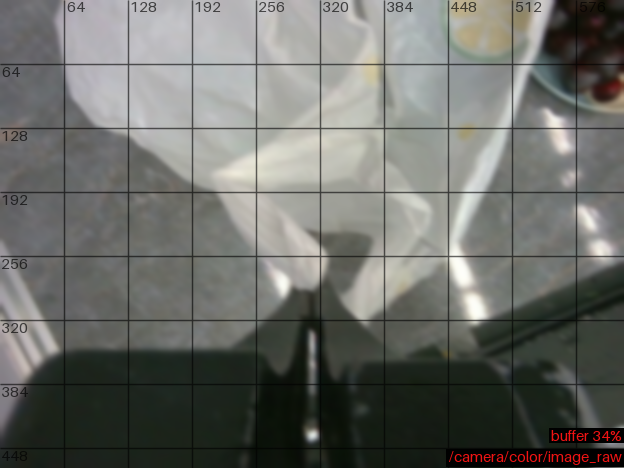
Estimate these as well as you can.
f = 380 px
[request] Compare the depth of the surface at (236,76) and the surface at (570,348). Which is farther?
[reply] The surface at (570,348)
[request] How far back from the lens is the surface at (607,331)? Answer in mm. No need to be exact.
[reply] 356 mm
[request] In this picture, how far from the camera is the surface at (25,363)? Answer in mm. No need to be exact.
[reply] 355 mm
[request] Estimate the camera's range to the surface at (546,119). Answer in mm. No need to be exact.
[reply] 337 mm
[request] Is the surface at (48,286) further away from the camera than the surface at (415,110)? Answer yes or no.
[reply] Yes
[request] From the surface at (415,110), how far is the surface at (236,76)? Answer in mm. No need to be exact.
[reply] 131 mm
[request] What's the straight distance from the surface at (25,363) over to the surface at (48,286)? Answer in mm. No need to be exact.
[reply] 84 mm
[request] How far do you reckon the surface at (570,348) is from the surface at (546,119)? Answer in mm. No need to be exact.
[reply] 214 mm
